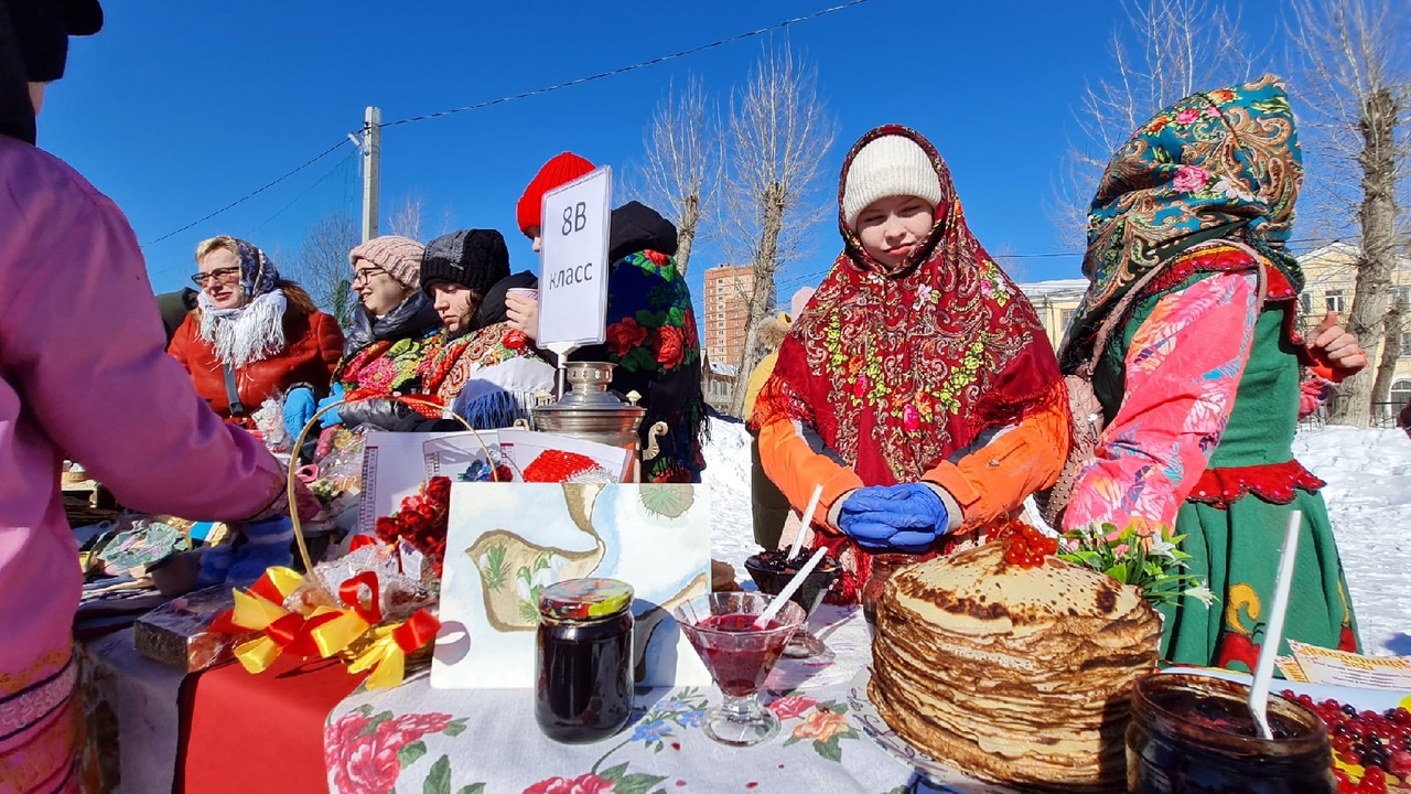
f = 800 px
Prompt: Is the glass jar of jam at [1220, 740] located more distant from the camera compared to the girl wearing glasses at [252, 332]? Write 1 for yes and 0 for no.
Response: 0

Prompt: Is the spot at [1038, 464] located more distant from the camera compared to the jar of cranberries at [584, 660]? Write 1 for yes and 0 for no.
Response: 1

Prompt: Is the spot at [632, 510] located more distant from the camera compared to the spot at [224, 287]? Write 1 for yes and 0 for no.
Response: 0

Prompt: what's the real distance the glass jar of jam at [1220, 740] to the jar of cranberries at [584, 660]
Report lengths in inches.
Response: 15.8

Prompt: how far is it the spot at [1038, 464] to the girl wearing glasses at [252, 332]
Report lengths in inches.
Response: 77.2

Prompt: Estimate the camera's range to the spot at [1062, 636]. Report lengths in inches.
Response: 21.5

